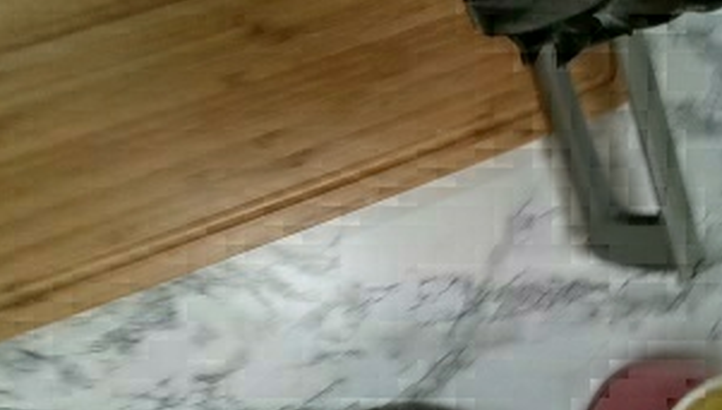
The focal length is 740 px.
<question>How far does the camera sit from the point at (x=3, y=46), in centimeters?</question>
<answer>around 38.8 cm</answer>
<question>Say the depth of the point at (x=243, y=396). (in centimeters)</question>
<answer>around 41.2 cm</answer>
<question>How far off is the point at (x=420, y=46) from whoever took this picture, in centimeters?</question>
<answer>around 41.4 cm</answer>
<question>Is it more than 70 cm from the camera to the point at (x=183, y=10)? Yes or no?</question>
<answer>no</answer>
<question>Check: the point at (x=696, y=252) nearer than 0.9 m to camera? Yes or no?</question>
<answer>yes</answer>
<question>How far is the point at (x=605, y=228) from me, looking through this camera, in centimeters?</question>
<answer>around 39.8 cm</answer>
